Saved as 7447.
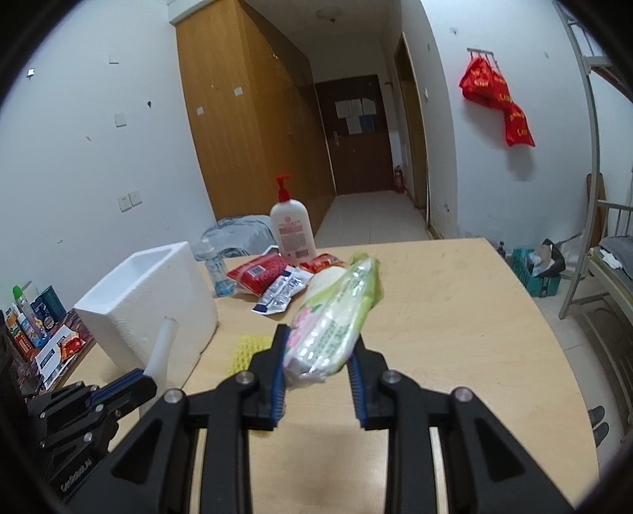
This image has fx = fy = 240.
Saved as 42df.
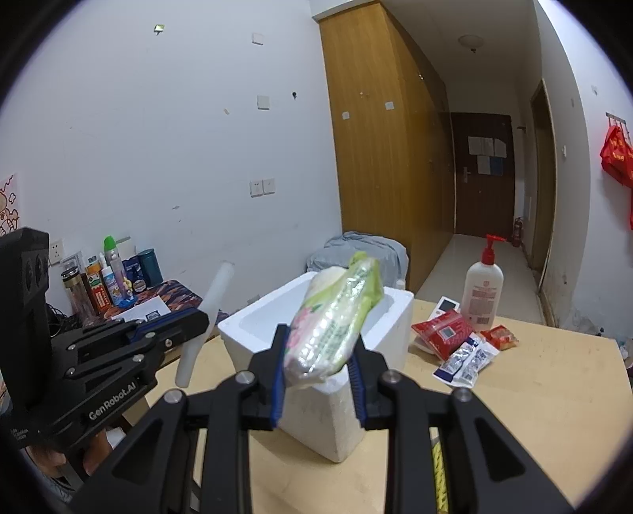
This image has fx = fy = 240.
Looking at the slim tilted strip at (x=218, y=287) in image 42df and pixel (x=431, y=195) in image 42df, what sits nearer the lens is the slim tilted strip at (x=218, y=287) in image 42df.
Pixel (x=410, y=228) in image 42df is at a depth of 1.6 meters.
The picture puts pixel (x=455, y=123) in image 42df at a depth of 2.9 meters.
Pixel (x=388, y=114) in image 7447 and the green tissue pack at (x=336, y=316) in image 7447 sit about 4.2 meters from each other.
